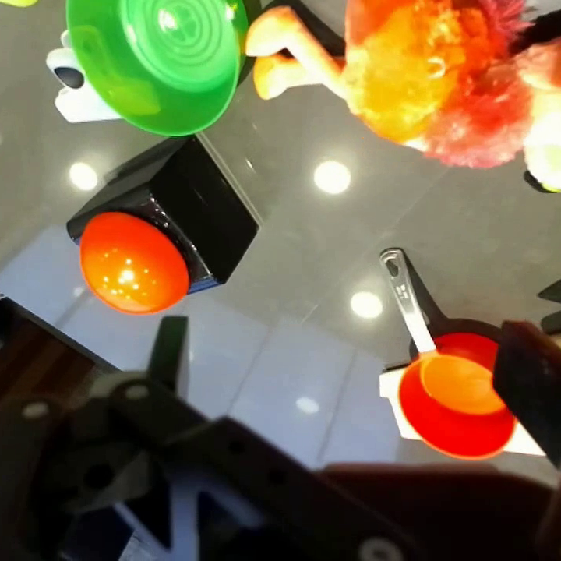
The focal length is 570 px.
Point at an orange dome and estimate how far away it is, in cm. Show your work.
Location: (133, 266)
Endpoints: (81, 237), (183, 295)
Size in the image = √((183 − 81)² + (295 − 237)²) = 117 px
True size ≈ 8.6 cm
Distance from the camera = focal length × true size ÷ size in the image = 570 × 8.6 ÷ 117 = 41.9 cm
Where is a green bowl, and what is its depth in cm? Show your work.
Location: (157, 47)
Endpoints: (82, 68), (240, 68)
Size in the image = 240 − 82 = 158 px
True size ≈ 10.8 cm
Distance from the camera = focal length × true size ÷ size in the image = 570 × 10.8 ÷ 158 = 39.0 cm
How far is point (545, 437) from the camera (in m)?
0.14
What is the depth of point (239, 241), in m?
0.44
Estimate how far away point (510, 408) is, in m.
0.15
